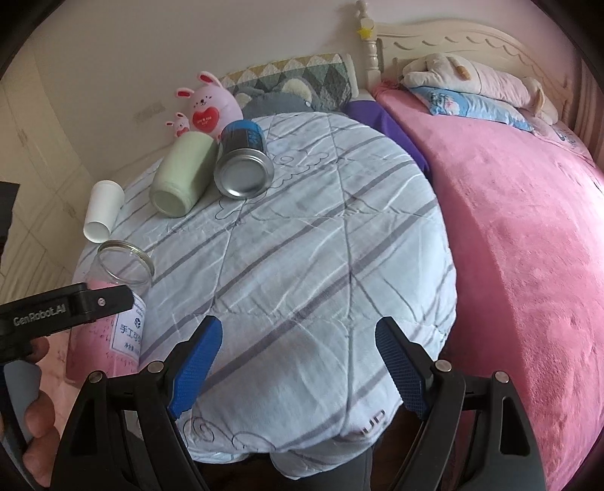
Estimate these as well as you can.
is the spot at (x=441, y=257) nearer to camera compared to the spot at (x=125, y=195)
Yes.
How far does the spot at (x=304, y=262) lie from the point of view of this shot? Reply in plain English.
The distance from the camera to the spot at (x=304, y=262) comes out to 0.183 m.
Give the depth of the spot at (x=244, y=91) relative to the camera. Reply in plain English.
The range from the camera to the spot at (x=244, y=91) is 0.817 m.
